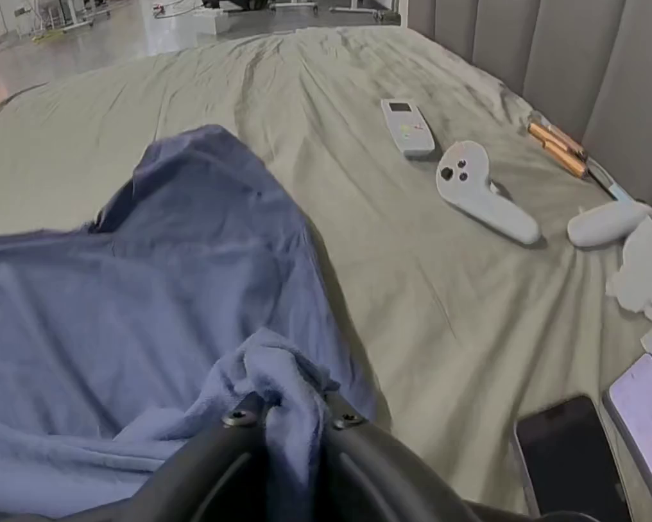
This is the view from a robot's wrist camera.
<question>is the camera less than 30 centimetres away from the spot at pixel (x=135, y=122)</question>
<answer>No</answer>
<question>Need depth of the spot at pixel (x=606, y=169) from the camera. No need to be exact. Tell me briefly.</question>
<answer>Somewhere near 41 centimetres.</answer>
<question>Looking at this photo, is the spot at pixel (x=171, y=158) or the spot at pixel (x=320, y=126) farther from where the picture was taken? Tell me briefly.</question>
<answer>I'd go with the spot at pixel (x=320, y=126).</answer>
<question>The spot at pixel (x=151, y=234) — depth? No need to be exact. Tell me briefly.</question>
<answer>32 centimetres, roughly.</answer>
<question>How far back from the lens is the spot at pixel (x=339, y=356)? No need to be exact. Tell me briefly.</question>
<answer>25 centimetres, roughly.</answer>
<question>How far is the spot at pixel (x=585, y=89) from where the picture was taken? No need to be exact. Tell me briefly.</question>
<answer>The spot at pixel (x=585, y=89) sits about 41 centimetres away.</answer>
